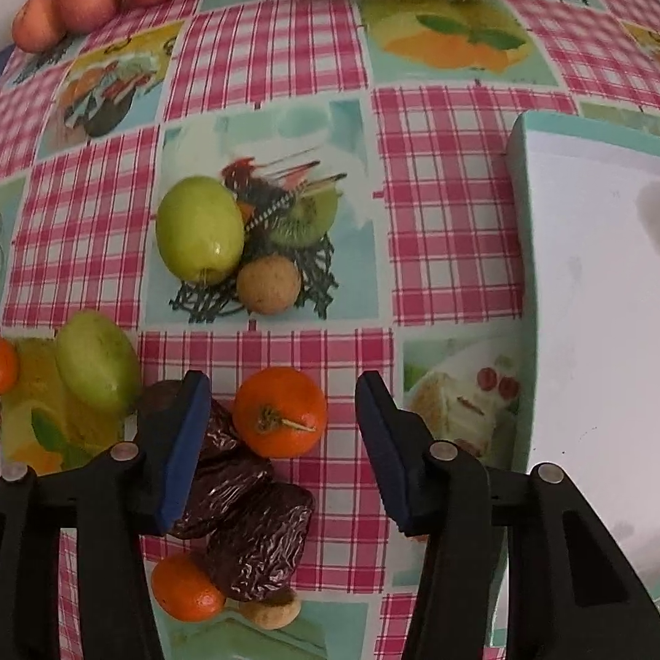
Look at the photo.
<question>Of two statements, 'the green fruit at column 199, row 228 is left of the centre' and 'the green fruit at column 199, row 228 is right of the centre', which is false, the first or the second?</question>
<answer>the second</answer>
<question>Which side of the frame, right or left, holds the green fruit at column 199, row 228?</question>
<answer>left</answer>
